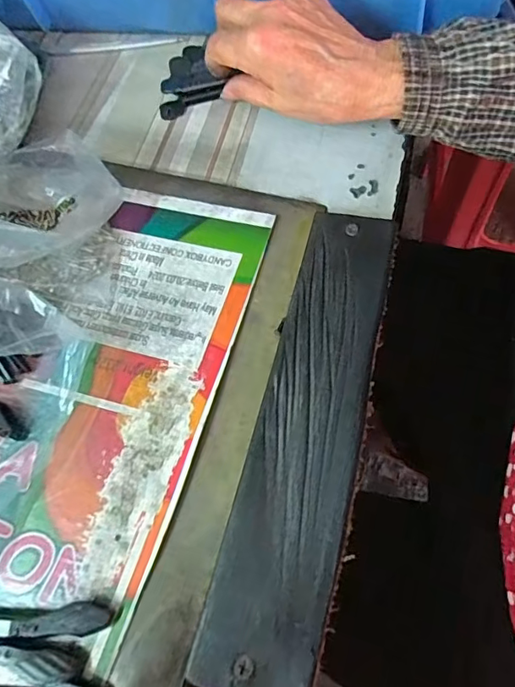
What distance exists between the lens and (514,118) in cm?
27.7

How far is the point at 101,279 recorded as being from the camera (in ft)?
1.019

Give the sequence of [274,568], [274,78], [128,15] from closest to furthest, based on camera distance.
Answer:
1. [274,568]
2. [274,78]
3. [128,15]

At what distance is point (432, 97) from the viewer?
0.269m

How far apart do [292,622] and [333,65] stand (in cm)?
27.9

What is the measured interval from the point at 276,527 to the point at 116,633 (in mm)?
77

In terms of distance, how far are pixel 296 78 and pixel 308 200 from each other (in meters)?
0.074

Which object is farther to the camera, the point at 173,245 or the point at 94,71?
the point at 94,71

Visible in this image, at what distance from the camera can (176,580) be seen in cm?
24.9

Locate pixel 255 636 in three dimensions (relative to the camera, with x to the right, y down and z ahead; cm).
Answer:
(0.2, 11.3, 22.7)

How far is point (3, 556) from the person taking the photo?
0.268 metres

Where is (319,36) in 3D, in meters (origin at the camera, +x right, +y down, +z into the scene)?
(0.036, -0.183, 0.270)

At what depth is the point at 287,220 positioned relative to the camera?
0.303 meters

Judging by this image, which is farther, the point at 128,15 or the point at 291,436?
the point at 128,15

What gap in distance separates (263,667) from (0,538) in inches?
5.31

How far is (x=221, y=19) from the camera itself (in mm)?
300

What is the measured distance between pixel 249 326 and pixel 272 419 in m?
0.055

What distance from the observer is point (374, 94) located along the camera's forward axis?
0.903 feet

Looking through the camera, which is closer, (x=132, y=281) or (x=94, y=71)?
(x=132, y=281)

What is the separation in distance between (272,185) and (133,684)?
256 millimetres

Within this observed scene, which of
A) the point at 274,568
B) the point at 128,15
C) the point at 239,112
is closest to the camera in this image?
the point at 274,568

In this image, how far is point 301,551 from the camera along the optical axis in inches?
9.26

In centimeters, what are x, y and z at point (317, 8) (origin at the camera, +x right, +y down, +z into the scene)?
(3.6, -20.5, 27.5)
